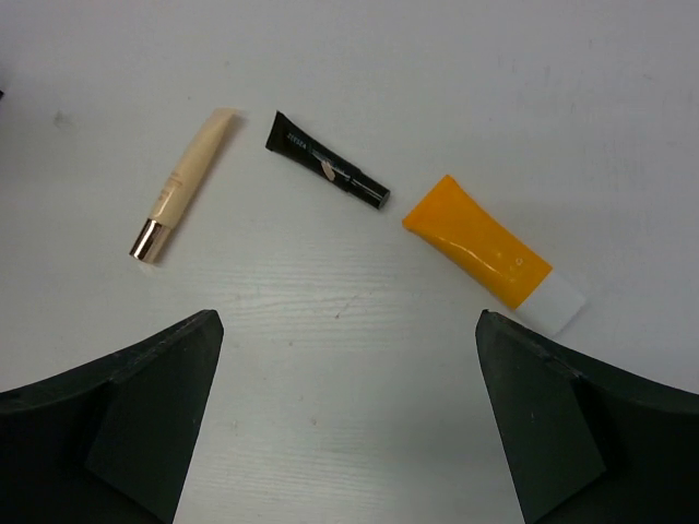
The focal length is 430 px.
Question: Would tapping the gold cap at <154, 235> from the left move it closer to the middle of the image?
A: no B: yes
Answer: B

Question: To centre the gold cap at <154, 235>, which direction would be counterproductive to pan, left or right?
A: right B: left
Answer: A

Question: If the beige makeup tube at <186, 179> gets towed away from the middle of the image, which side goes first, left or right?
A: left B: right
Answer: A

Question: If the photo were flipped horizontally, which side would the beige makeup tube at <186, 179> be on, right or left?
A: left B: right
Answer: B

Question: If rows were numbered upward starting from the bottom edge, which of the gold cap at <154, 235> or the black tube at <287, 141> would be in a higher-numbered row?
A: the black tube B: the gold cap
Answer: A

